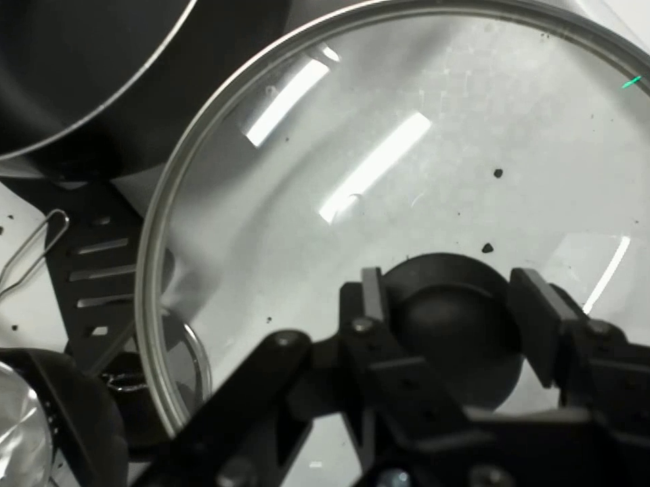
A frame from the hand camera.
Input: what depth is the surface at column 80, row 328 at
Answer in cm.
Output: 28 cm
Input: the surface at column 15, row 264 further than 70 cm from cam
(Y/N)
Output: N
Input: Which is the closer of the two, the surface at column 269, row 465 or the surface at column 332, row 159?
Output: the surface at column 269, row 465
